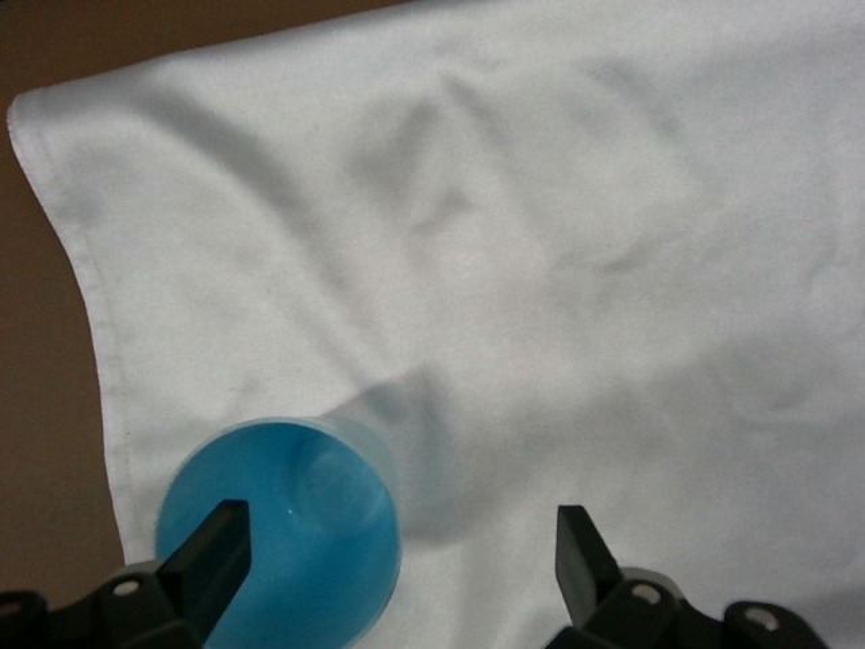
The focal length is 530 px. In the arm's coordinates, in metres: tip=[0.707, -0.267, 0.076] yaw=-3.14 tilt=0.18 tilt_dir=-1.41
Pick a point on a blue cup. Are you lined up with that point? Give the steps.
Blue cup: at (279, 532)
Spot straight below the gripper: (419, 483)
Error right in the image ~ -0.061 m
Error up in the image ~ -0.018 m
Image right, in the arm's axes = (cos(yaw), sin(yaw)) = (cos(-3.14), sin(-3.14)) = (-1.000, -0.002)
Image up, in the arm's axes = (-sin(yaw), cos(yaw)) = (0.002, -1.000)
Move = error right * image right + error up * image up = -0.061 * (-1.000, -0.002) + (-0.018) * (0.002, -1.000) = (0.061, 0.018) m
Goal = tip + move = (0.707, -0.267) + (0.061, 0.018) = (0.768, -0.249) m
Length of the move = sqrt(0.061**2 + 0.018**2) = 0.064 m
Lined up (within 0.02 m)? 0.064 >= 0.02, so no
